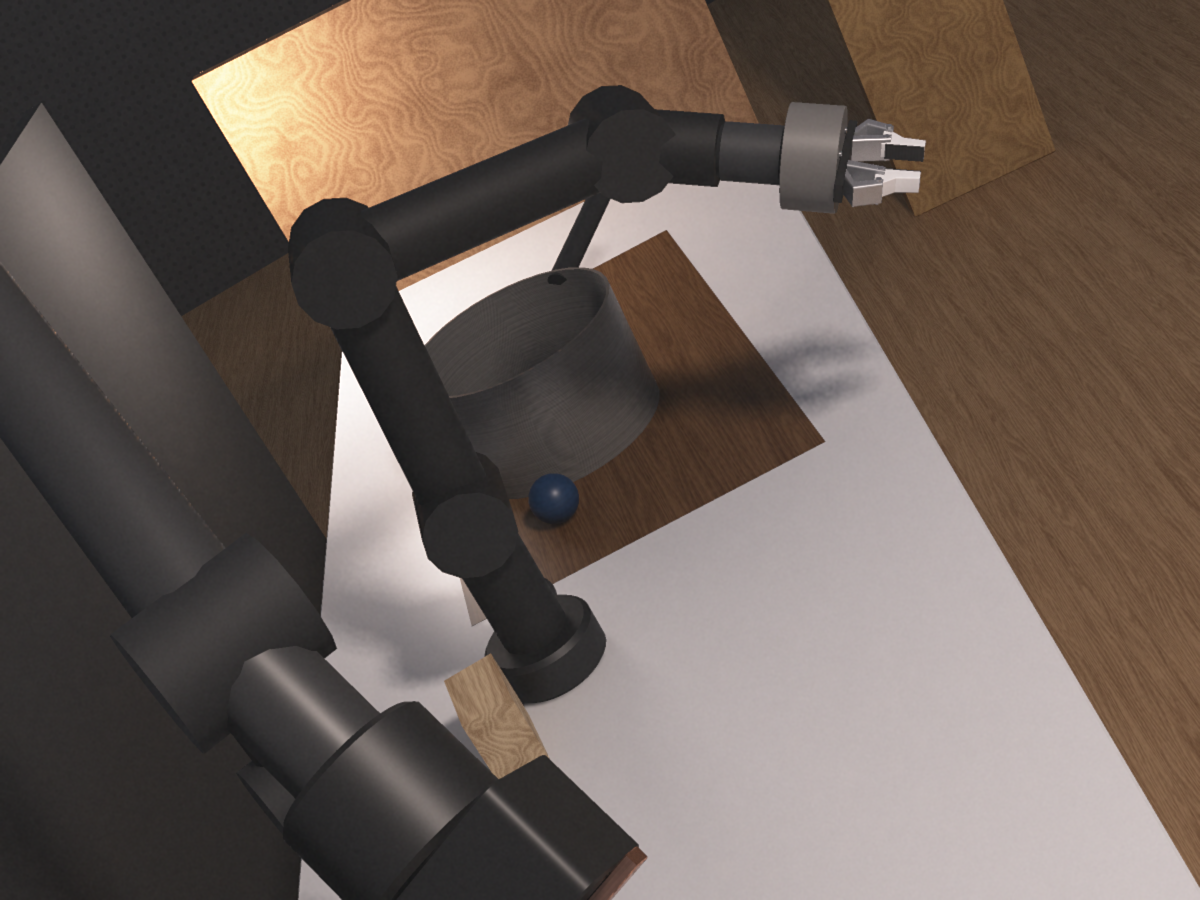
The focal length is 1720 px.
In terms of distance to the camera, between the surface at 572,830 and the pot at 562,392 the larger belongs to the pot at 562,392.
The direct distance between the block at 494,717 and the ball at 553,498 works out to 0.30 meters.
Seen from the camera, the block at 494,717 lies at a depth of 1.17 meters.
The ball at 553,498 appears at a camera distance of 1.43 meters.
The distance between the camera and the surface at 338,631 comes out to 1.47 meters.
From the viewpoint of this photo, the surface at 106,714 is 1.45 meters away.
